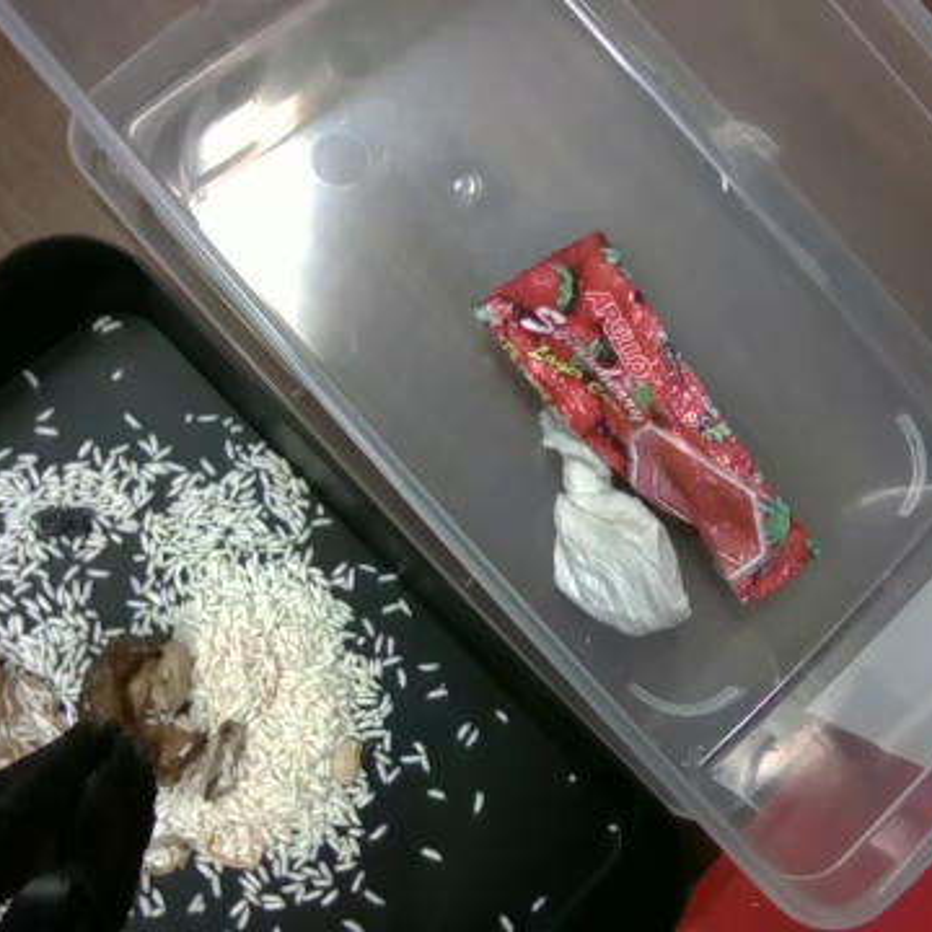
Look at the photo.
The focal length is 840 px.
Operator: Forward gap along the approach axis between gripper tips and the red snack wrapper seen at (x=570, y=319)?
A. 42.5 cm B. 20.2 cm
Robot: B
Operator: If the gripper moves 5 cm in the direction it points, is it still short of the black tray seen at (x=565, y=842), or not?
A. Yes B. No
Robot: A
